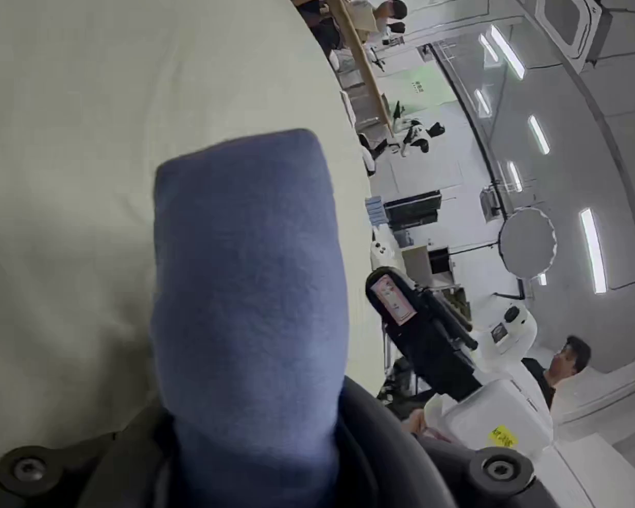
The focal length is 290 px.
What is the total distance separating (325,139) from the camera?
559mm

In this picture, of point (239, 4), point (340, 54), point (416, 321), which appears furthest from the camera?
point (340, 54)

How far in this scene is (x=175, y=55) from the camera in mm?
164

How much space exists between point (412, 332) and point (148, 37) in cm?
29.5

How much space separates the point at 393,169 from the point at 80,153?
17.451ft

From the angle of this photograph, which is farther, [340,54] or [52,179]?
[340,54]

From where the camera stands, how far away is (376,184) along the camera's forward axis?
5.098 m

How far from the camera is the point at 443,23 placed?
491.0 cm

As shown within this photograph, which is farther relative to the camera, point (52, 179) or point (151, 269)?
point (151, 269)

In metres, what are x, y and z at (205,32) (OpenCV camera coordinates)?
(-0.097, -0.210, 0.208)

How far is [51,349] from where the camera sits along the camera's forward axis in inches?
2.91

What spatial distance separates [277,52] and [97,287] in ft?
1.551

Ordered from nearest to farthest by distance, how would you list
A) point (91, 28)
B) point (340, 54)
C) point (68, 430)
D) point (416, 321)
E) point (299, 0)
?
point (68, 430) → point (91, 28) → point (416, 321) → point (299, 0) → point (340, 54)

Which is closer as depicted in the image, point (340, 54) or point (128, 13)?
point (128, 13)

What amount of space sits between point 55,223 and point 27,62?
78 millimetres

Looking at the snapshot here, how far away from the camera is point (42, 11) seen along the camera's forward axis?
0.202 feet

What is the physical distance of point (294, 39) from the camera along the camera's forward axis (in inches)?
21.80

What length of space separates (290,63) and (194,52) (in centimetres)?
33.4

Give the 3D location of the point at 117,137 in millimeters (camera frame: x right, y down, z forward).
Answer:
(-99, -58, 116)

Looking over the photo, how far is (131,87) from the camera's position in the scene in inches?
4.89

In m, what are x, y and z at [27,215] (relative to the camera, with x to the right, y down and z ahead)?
(-0.106, -0.012, 0.070)

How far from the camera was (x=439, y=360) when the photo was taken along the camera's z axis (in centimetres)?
21.0

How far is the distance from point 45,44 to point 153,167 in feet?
0.301
